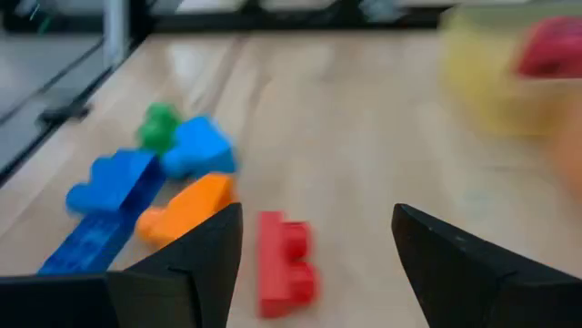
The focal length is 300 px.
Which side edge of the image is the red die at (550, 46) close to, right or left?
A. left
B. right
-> B
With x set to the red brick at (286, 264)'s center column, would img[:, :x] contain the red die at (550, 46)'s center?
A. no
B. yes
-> A
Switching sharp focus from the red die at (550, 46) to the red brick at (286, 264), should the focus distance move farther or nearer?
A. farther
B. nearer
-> B
